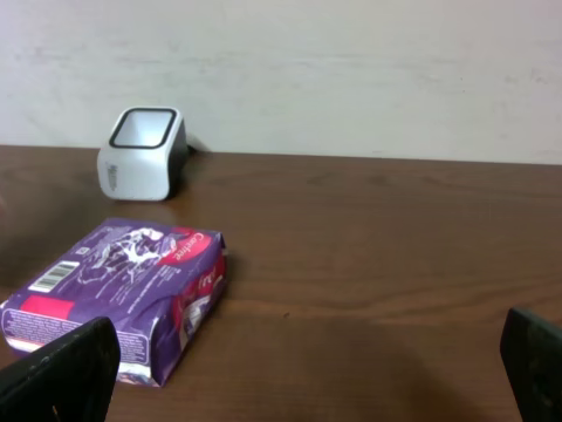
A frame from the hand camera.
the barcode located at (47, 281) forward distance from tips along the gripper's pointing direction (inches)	6
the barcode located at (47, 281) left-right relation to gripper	left
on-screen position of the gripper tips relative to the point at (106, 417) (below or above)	above
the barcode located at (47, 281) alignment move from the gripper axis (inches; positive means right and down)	(-7, 3)
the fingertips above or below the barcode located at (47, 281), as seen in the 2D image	below
